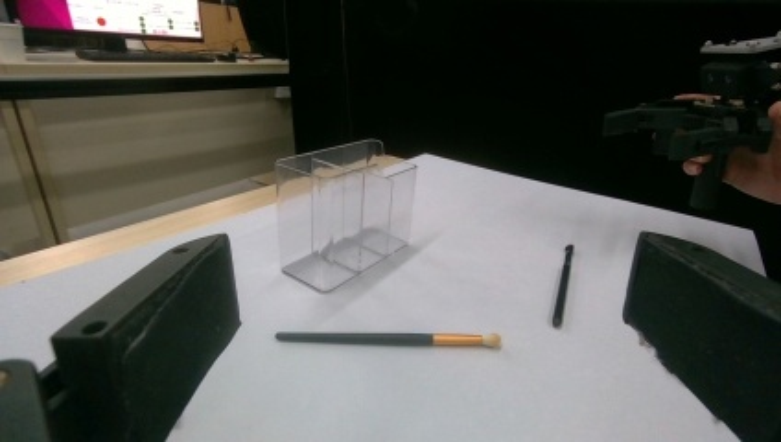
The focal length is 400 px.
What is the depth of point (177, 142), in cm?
145.9
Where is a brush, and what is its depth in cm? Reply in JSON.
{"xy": [419, 339], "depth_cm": 28.1}
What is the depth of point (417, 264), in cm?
38.5
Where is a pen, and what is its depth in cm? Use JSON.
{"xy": [570, 247], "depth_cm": 42.5}
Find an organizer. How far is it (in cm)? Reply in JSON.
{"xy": [345, 186], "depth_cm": 31.0}
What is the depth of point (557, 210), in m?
0.536
